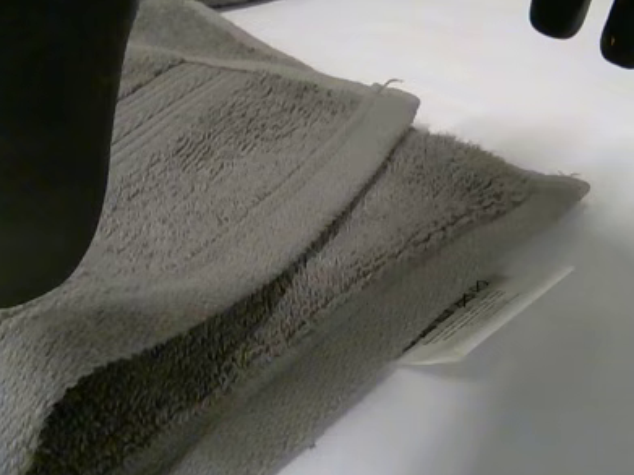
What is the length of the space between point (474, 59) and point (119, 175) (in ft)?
0.617

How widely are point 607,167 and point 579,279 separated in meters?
0.071

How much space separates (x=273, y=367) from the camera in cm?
15.5

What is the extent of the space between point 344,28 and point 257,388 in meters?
0.254

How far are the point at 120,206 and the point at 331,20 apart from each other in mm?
207

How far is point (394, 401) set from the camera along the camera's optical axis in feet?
0.480

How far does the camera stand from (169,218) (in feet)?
0.654

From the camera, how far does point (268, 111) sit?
0.241m

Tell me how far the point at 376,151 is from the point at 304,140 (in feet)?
0.088

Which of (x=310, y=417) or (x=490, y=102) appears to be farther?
(x=490, y=102)

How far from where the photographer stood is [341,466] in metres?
0.135

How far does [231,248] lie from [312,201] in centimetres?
3.1

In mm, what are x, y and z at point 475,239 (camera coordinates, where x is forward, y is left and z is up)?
(191, -48, 0)

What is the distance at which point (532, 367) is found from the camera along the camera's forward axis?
0.153 metres

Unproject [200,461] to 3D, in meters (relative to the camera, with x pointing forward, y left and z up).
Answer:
(0.138, 0.024, -0.046)

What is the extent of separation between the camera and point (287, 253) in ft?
0.601

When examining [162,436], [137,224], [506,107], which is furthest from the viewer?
[506,107]

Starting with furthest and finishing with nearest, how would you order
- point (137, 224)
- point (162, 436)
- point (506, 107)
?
point (506, 107), point (137, 224), point (162, 436)

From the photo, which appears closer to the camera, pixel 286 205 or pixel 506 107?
pixel 286 205

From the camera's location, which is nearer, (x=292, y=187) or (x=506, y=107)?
(x=292, y=187)

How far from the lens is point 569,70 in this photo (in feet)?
0.995

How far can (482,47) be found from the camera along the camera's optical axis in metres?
0.327

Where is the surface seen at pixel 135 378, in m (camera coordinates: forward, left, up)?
(0.149, 0.040, -0.031)
